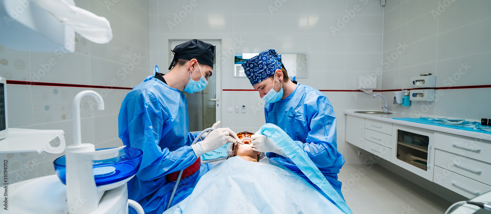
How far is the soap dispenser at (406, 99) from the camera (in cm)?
273.6
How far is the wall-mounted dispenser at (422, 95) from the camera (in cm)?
250.0
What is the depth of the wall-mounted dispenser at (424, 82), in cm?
242.8
